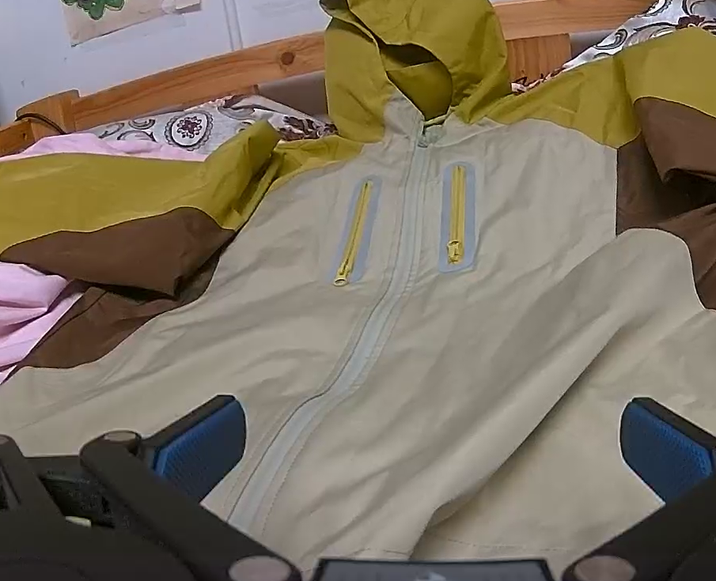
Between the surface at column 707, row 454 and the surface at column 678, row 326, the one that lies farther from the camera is the surface at column 678, row 326.
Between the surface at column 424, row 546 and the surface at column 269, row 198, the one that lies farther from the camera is the surface at column 269, row 198.
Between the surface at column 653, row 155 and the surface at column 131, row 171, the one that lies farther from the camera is the surface at column 131, row 171.
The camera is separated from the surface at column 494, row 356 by 30 centimetres.
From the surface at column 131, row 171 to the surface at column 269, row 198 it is 16 centimetres.
